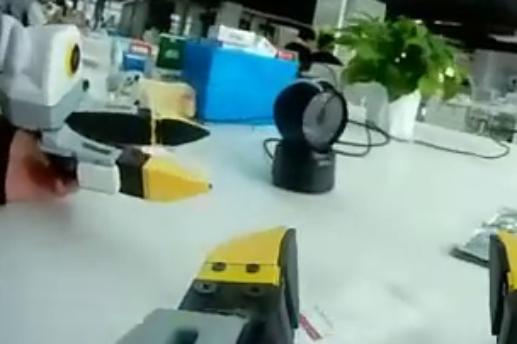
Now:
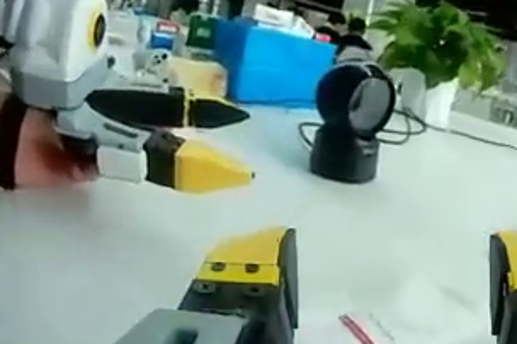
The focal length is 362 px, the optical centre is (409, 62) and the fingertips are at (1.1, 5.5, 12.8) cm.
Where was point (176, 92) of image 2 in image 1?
[143, 113]
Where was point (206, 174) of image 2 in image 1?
[171, 186]
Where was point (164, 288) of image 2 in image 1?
[137, 288]
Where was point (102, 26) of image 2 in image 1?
[78, 54]
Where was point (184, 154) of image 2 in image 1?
[151, 168]
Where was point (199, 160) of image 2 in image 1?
[165, 174]
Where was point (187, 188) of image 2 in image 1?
[155, 198]
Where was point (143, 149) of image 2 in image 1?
[116, 164]
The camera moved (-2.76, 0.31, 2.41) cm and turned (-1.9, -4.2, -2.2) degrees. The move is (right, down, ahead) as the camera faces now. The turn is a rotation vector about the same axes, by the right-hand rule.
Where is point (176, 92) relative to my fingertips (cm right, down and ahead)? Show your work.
Match in image 1: (143, 113)
Lens distortion: too large to triangulate
Depth: about 23.5 cm
Right of the camera: about -17.9 cm
Down from the camera: about 2.3 cm
From the fingertips = (right, down, depth) - fingertips = (-17.9, 2.3, 23.5) - (1.1, 5.5, 12.8) = (-19.0, -3.2, 10.7) cm
Between the fingers? no
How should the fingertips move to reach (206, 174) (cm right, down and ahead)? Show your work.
Match in image 1: (171, 186)
Lens distortion: too large to triangulate
Depth: about 17.8 cm
Right of the camera: about -11.7 cm
Down from the camera: about 6.4 cm
From the fingertips = (right, down, depth) - fingertips = (-11.7, 6.4, 17.8) - (1.1, 5.5, 12.8) = (-12.8, 0.9, 5.0) cm
Between the fingers? no
